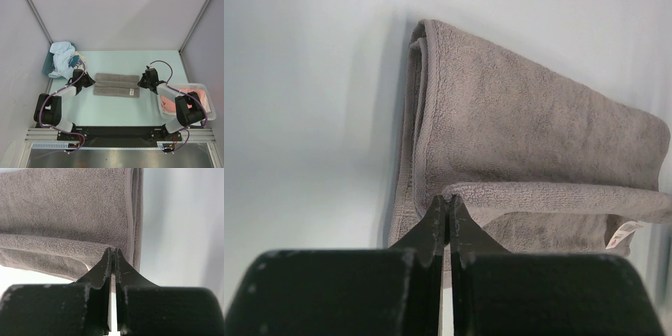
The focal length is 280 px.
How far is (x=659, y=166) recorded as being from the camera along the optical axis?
0.38 metres

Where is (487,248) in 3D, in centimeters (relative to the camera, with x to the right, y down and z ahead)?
(1.2, 2.3, 7.9)

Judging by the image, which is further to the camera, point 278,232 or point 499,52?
point 499,52

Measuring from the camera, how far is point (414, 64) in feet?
0.62

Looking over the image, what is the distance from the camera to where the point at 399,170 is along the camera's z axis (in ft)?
0.63

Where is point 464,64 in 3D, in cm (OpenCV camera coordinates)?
(1.1, -7.3, 19.2)

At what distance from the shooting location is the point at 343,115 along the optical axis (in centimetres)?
17.5

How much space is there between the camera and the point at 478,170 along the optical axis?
0.21 meters

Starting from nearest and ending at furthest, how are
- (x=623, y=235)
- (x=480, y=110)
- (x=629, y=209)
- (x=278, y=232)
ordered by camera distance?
(x=278, y=232) → (x=480, y=110) → (x=629, y=209) → (x=623, y=235)

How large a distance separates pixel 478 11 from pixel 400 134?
0.13 metres

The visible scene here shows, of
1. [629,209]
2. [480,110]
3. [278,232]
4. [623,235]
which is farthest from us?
[623,235]

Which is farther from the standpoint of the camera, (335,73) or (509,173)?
(509,173)

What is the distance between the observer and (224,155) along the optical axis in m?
0.15

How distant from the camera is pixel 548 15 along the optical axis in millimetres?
271

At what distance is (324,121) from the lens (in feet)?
0.56

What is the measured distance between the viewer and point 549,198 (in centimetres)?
19.0

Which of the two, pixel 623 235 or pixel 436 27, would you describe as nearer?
pixel 436 27

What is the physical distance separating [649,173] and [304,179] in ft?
1.37

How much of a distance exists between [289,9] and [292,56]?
26 mm

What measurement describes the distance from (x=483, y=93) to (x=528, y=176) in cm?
8.9

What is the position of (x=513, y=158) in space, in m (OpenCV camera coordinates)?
(0.056, -0.008, 0.235)

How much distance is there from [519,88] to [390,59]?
109 mm

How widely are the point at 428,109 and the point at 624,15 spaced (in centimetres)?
33.5
